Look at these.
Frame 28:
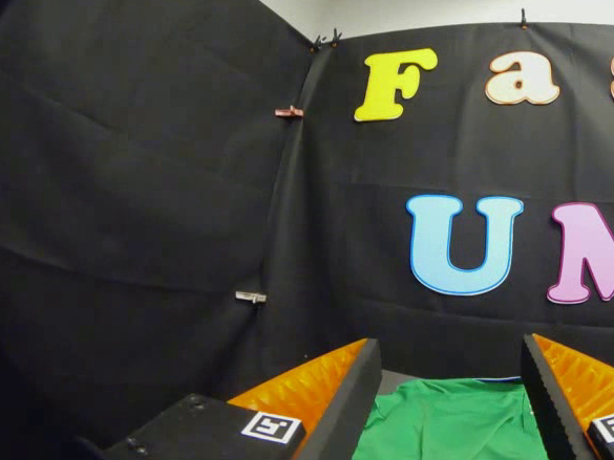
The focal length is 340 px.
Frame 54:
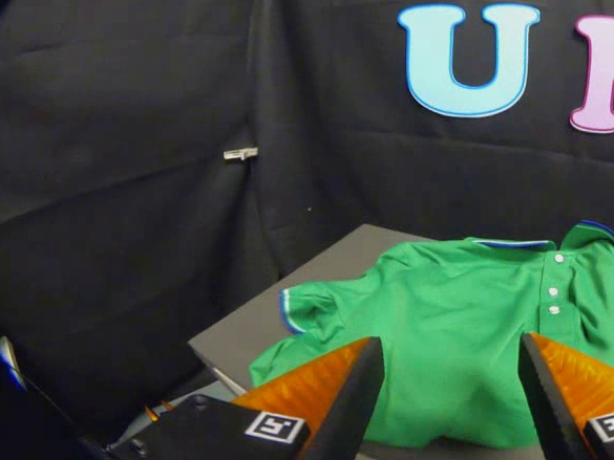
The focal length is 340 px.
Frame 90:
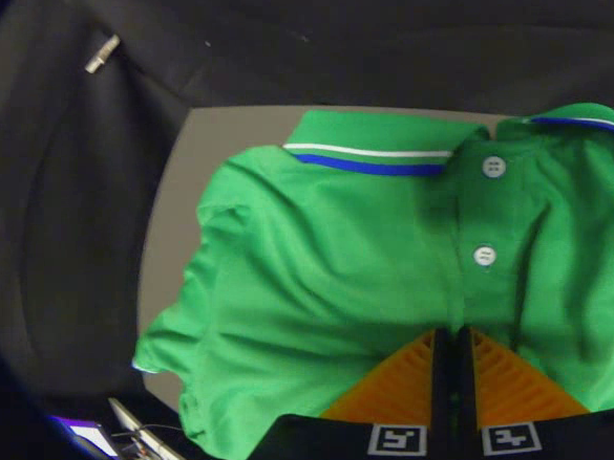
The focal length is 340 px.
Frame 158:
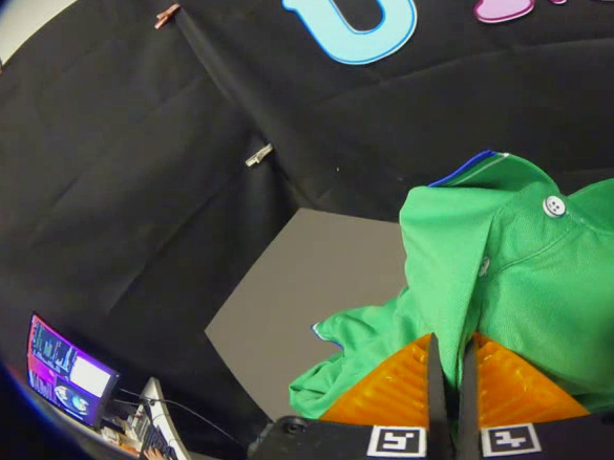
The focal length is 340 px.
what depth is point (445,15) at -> about 18.0 in
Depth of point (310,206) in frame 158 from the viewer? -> about 53.8 in
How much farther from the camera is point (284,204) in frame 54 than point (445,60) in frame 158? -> 20.6 in
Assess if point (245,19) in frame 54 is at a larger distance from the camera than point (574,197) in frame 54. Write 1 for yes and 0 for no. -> 1
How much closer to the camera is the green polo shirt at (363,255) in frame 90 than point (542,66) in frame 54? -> 12.6 in
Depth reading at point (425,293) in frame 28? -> about 34.5 in
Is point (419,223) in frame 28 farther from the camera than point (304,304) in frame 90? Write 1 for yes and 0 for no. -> 1
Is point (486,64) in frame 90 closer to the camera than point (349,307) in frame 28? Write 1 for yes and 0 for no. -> 1
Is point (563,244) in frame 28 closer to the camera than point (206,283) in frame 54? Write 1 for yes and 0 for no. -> 1
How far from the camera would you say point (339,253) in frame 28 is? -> about 40.9 in
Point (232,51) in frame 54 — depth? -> about 31.9 in
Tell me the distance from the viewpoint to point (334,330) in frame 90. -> about 6.9 in
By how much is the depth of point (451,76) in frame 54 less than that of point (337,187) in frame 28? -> 17.3 in
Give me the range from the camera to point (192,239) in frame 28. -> about 36.1 in
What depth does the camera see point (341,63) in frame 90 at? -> about 26.7 in
